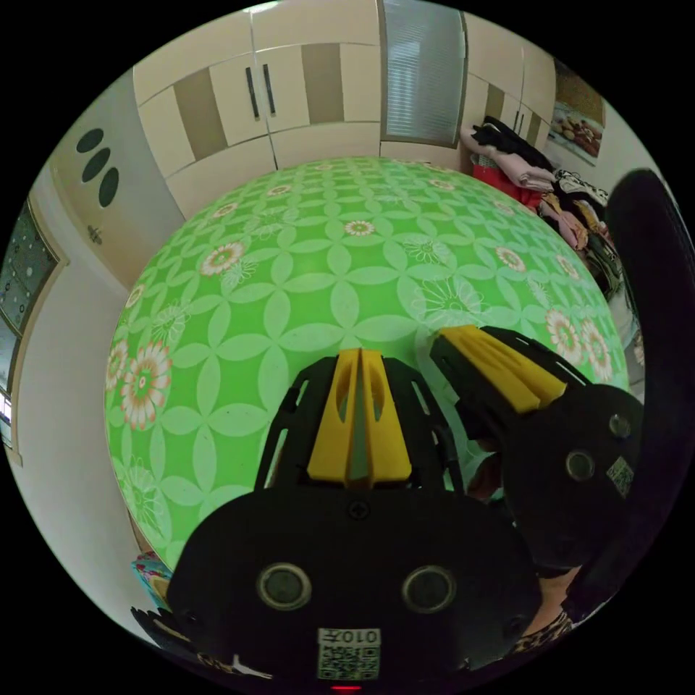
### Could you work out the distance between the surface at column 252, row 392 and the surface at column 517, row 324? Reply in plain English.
It's about 0.446 meters.

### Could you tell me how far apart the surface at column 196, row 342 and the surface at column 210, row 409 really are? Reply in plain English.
0.128 meters or so.

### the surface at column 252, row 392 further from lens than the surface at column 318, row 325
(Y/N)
N.

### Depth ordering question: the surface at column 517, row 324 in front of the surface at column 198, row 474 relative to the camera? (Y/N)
N.

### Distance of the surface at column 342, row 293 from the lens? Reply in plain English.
Its depth is about 0.318 meters.

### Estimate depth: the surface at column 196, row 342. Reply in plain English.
Maybe 0.289 meters.

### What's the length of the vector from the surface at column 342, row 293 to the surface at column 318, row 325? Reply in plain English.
The distance is about 0.070 meters.

